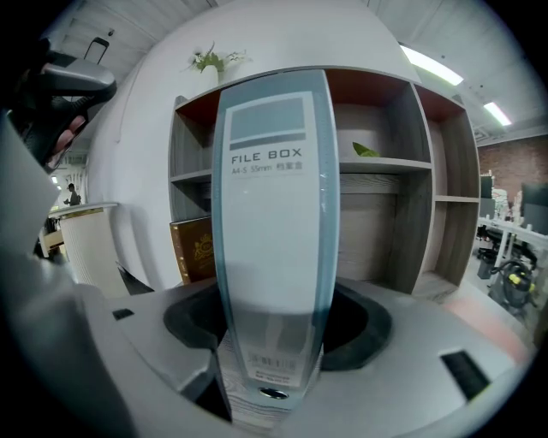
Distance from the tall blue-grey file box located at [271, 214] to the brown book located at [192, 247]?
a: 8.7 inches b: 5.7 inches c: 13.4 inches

c: 13.4 inches

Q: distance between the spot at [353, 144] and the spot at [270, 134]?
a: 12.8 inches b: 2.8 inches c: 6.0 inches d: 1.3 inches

a: 12.8 inches

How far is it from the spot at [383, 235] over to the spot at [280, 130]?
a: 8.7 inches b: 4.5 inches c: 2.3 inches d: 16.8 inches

d: 16.8 inches

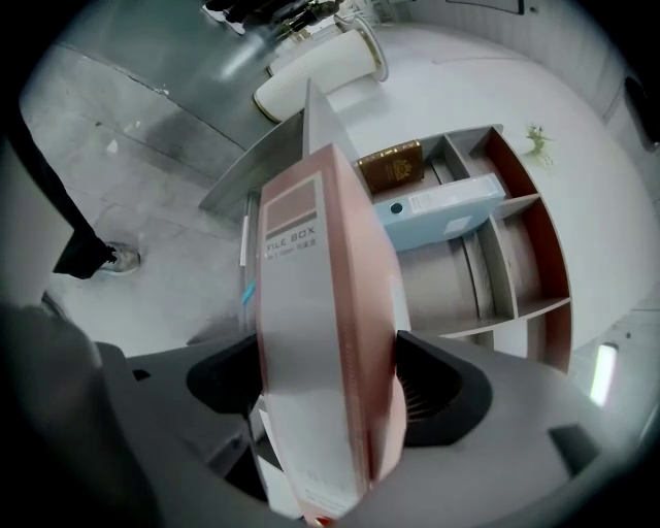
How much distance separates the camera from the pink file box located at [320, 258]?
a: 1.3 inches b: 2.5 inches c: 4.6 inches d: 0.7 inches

b: 2.5 inches

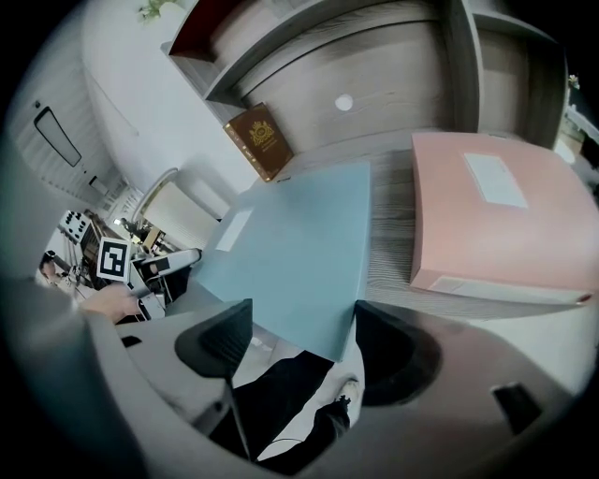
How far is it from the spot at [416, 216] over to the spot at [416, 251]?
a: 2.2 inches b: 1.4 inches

a: 2.2 inches

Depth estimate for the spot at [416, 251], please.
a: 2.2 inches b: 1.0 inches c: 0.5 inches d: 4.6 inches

d: 4.6 inches

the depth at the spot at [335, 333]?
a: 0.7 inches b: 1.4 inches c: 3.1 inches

c: 3.1 inches

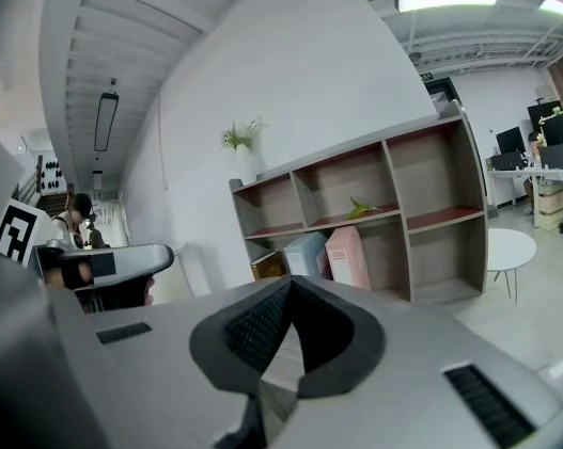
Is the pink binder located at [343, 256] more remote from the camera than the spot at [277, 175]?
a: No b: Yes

a: No

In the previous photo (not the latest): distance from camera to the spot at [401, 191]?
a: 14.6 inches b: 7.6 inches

b: 7.6 inches

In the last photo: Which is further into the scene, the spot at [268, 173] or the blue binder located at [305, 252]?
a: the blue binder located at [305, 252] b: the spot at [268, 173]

b: the spot at [268, 173]

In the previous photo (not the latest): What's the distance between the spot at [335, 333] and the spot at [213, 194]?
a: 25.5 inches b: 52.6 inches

b: 52.6 inches

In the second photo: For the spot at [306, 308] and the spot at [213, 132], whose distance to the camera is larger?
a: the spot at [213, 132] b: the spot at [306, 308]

a: the spot at [213, 132]

